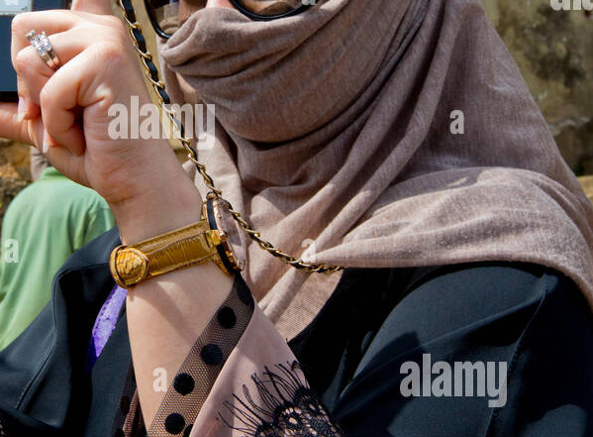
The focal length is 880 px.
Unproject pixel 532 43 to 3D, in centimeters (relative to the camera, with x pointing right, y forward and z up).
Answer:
(197, 779, 149)

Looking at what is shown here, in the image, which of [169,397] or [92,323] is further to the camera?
[92,323]

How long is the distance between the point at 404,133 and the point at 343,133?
3.7 inches

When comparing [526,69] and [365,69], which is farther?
[526,69]

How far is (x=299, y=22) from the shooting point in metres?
1.29

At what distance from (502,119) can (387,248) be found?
318 mm

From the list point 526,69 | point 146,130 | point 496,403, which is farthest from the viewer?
point 526,69

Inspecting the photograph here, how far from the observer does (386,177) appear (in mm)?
1292

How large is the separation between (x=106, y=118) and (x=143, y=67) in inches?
3.5

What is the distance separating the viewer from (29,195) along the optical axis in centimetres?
321

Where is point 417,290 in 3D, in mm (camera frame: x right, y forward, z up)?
(147, 1139, -89)

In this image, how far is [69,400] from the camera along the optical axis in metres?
1.26

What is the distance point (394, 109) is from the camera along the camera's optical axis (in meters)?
1.35

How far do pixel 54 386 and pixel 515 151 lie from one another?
75 cm

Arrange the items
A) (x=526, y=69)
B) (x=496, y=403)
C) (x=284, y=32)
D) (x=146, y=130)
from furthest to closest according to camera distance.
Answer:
(x=526, y=69) → (x=284, y=32) → (x=496, y=403) → (x=146, y=130)

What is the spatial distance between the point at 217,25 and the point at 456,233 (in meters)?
0.47

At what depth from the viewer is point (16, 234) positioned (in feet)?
10.3

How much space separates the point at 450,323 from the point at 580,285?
0.18m

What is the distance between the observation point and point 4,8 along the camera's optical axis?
3.03 ft

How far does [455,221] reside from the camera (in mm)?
1163

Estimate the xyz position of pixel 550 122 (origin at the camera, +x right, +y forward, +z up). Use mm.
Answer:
(2082, 7700, 809)

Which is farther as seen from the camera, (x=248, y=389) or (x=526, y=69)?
(x=526, y=69)

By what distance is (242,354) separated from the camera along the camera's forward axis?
0.89m
